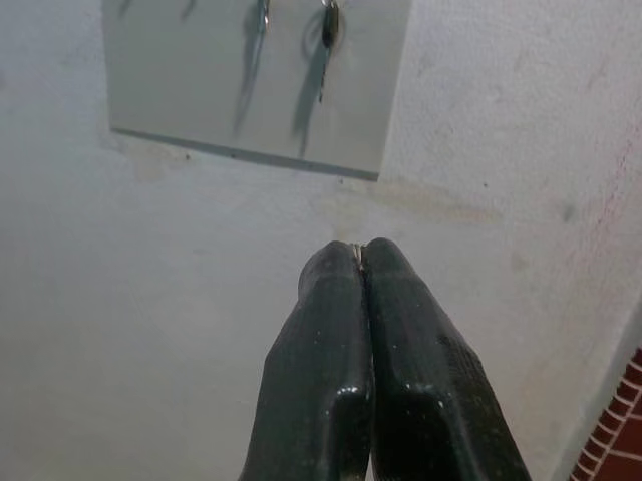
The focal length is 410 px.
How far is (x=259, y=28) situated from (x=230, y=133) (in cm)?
10.2

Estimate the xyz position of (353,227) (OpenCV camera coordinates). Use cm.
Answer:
(3.4, -0.7, 42.0)

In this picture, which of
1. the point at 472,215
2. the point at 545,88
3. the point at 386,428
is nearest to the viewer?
the point at 386,428

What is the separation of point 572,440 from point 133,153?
1.914 ft

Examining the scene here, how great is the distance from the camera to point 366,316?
7.1cm

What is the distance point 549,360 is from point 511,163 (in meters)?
0.22

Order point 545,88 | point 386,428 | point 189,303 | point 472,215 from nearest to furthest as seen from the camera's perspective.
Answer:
point 386,428, point 545,88, point 472,215, point 189,303

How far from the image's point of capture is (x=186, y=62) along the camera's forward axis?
0.40m

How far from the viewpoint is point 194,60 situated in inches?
15.49

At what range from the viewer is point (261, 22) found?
36.7 cm

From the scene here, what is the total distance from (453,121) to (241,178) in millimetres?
217

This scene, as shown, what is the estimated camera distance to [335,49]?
36.1cm

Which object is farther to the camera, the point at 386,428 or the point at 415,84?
the point at 415,84

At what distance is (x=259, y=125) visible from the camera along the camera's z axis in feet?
1.32

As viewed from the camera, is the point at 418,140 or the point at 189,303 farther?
the point at 189,303

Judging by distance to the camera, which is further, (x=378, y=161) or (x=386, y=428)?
(x=378, y=161)

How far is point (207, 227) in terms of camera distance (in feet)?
1.50

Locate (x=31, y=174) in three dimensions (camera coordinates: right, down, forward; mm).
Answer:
(-346, -72, 485)

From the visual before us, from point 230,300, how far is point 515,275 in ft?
1.04

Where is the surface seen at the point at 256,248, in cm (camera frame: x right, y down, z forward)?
(-7.1, 1.5, 45.3)

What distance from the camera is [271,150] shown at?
1.340ft

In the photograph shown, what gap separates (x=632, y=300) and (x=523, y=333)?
0.10 metres

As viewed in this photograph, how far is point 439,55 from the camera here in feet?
1.15
